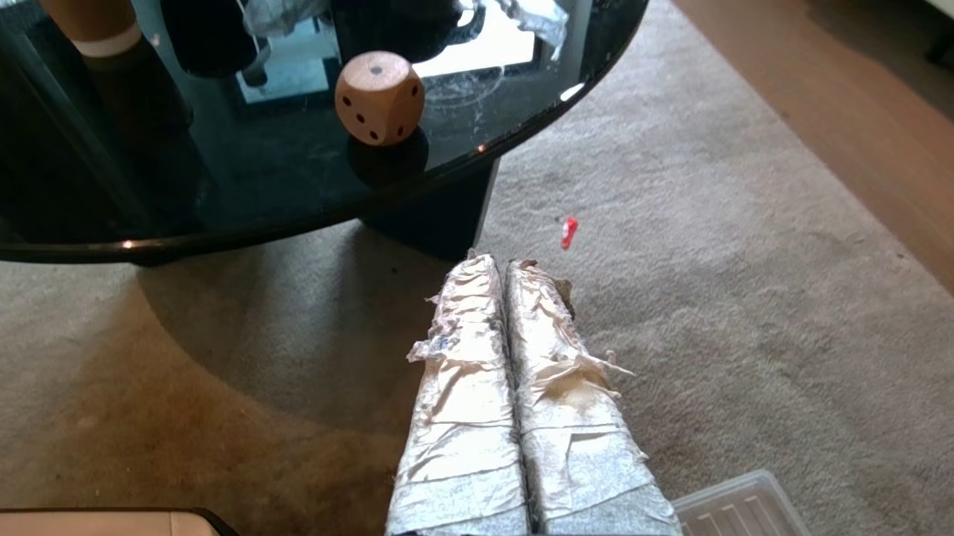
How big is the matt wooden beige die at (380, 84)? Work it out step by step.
Real span ≈ 6.9 cm
Edge pixels: (380, 51), (380, 145)
Apparent span = 145 - 51 = 94 px
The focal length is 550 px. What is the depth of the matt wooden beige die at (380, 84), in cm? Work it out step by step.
Depth = focal length * real span / apparent span = 550 * 6.9 / 94 = 40.4 cm
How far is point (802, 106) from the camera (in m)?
1.14
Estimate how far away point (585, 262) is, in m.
0.92
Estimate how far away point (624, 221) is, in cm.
96.7
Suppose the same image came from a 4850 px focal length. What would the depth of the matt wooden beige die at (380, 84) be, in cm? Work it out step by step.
Depth = focal length * real span / apparent span = 4850 * 6.9 / 94 = 356.0 cm
